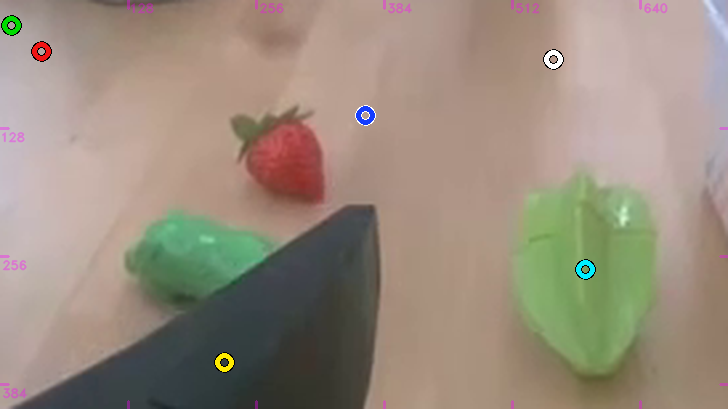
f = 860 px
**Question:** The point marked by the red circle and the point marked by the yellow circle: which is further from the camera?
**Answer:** The point marked by the red circle

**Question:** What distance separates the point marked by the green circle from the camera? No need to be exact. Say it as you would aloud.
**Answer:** Twenty-one inches

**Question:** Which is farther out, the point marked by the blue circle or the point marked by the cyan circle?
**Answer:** The point marked by the blue circle

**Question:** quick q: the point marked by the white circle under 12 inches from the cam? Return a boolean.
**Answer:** False

